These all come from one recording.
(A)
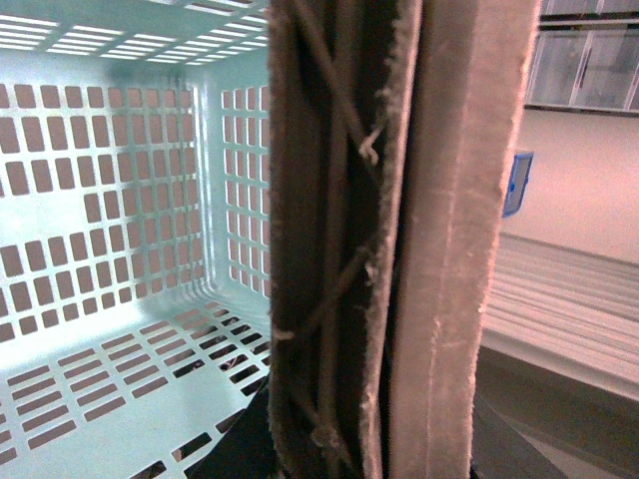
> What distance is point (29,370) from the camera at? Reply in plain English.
Point (29,370) is at a depth of 0.284 metres.
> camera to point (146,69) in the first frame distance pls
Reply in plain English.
From the look of it, point (146,69) in the first frame is 0.287 metres from the camera.
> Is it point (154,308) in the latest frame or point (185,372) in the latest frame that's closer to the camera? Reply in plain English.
In the comparison between point (154,308) in the latest frame and point (185,372) in the latest frame, the closer to the camera is point (185,372) in the latest frame.
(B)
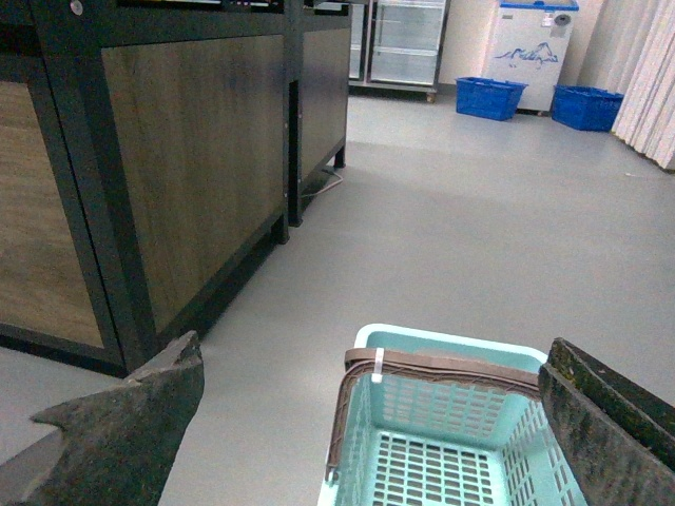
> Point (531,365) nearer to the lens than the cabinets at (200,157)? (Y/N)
Y
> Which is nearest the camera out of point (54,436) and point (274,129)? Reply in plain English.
Of point (54,436) and point (274,129), the lower depth value goes to point (54,436).
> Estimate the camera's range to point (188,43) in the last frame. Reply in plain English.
The distance between the lens and point (188,43) in the last frame is 0.679 metres.
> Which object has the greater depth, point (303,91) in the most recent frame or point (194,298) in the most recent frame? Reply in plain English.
Of point (303,91) in the most recent frame and point (194,298) in the most recent frame, the camera is farther from point (303,91) in the most recent frame.
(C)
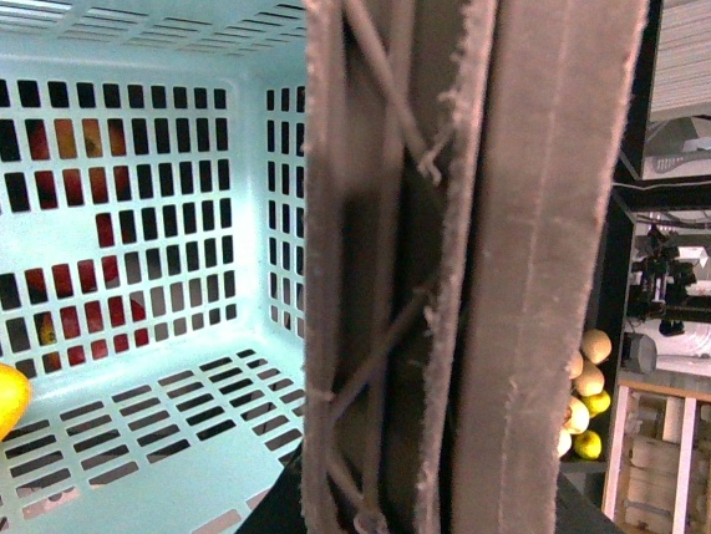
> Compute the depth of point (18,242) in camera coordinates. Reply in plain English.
The camera's distance to point (18,242) comes out to 0.267 metres.
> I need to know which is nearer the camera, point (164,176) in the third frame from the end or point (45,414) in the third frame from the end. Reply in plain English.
Weighing point (164,176) in the third frame from the end against point (45,414) in the third frame from the end for camera distance, the nearer is point (45,414) in the third frame from the end.
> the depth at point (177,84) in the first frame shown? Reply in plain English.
Point (177,84) in the first frame shown sits 0.308 metres from the camera.
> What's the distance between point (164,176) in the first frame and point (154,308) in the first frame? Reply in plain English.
The distance of point (164,176) in the first frame from point (154,308) in the first frame is about 0.115 metres.
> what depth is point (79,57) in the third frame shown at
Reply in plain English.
The camera's distance to point (79,57) in the third frame shown comes out to 0.267 metres.
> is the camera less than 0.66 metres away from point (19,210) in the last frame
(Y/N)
Y
